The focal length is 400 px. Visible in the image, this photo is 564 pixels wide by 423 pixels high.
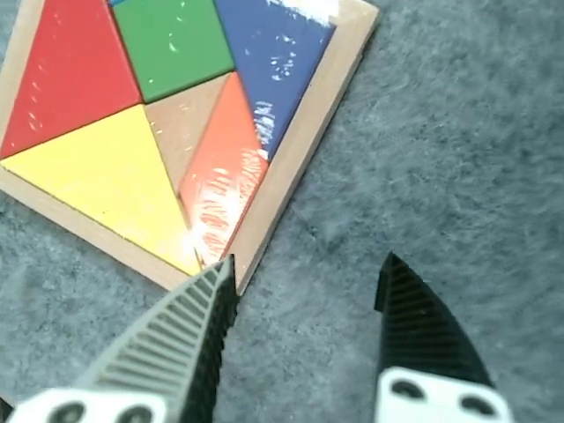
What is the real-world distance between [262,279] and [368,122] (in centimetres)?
6.7

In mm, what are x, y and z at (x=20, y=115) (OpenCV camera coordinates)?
(-93, -33, 148)

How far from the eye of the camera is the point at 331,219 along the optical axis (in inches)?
5.46

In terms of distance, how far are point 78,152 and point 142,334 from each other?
0.272 ft

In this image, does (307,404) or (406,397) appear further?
(307,404)

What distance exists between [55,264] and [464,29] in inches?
6.81

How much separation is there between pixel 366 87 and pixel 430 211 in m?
0.045

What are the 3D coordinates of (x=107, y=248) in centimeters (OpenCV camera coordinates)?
(-6.2, 1.6, 15.0)

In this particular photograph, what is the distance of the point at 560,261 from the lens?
12.6cm

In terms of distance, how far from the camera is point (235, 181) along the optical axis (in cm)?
13.5

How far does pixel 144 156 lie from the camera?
0.456ft

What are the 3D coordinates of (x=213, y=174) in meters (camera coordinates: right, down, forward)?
(-0.020, -0.011, 0.136)

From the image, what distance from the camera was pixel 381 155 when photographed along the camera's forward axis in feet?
0.433

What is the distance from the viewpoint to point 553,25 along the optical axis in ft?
0.378

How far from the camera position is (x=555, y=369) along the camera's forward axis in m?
0.132

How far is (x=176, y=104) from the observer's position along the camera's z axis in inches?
5.24

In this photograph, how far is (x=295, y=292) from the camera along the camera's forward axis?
14.6cm

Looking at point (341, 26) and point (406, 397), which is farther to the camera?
point (341, 26)

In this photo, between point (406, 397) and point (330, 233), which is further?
point (330, 233)

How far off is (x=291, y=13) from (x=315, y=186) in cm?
5.5

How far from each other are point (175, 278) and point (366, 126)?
0.280 feet
